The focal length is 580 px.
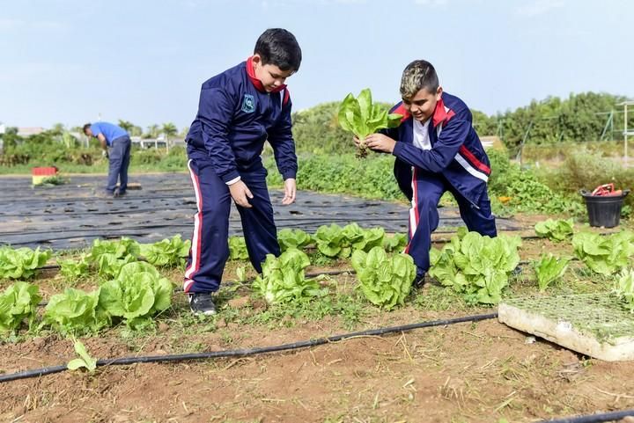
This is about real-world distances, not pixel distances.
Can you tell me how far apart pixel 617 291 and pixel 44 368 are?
9.04ft

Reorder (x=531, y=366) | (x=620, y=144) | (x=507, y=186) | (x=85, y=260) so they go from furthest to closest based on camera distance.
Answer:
(x=620, y=144), (x=507, y=186), (x=85, y=260), (x=531, y=366)

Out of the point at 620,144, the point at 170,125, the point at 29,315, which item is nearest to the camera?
the point at 29,315

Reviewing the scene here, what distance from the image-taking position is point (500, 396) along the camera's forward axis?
2.25 m

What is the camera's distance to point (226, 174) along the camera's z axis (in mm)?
3252

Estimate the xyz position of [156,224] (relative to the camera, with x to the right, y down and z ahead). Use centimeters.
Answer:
(-203, 17, 729)

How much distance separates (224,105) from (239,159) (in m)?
0.41

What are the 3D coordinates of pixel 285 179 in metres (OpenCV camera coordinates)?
(-0.21, -0.21, 3.88)

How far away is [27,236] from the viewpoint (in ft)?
20.9

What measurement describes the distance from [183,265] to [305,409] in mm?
2588

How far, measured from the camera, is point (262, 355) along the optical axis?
2723 millimetres

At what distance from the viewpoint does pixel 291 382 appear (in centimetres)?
245

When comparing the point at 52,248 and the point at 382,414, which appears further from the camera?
the point at 52,248

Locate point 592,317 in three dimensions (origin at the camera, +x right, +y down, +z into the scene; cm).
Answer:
(130, 51, 274)

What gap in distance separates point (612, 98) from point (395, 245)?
23.1m

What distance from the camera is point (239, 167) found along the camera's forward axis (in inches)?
143

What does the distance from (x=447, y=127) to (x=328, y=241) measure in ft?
4.61

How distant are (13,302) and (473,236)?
2551 mm

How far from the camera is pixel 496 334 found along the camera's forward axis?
295 cm

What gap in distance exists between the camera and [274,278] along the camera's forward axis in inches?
133

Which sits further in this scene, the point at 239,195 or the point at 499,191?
the point at 499,191

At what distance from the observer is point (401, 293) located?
3281 mm

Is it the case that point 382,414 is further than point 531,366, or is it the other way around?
point 531,366
